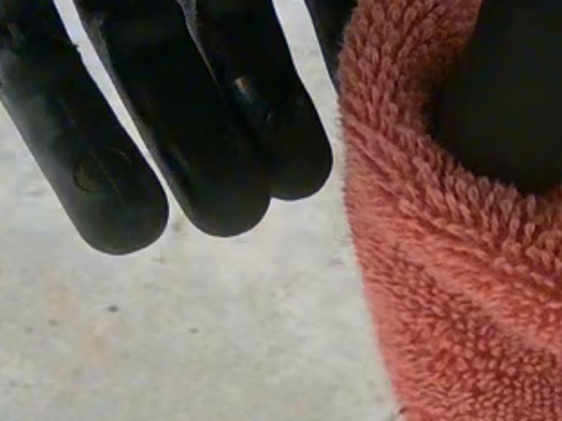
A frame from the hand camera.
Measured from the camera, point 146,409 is 0.652 meters away.
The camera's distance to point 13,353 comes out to 0.700 meters.
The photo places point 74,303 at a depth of 0.710 meters.
